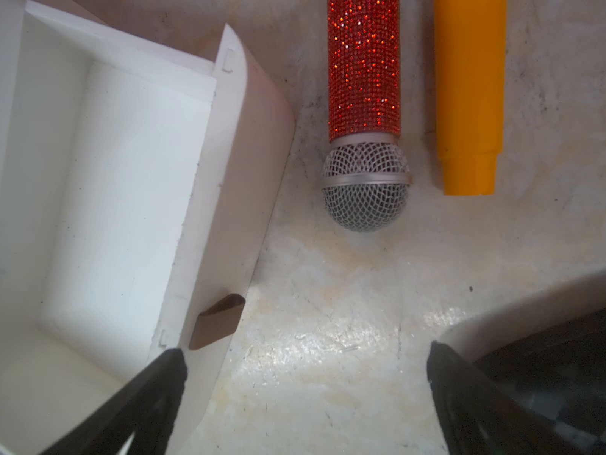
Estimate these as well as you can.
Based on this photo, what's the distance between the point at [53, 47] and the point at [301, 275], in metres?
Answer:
approx. 0.195 metres
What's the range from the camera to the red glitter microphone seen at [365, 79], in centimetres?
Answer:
approx. 13.2 centimetres
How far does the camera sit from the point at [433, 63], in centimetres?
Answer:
approx. 15.7 centimetres
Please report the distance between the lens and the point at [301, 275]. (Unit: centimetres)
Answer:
approx. 18.8 centimetres
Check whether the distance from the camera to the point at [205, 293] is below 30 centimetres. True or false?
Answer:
true
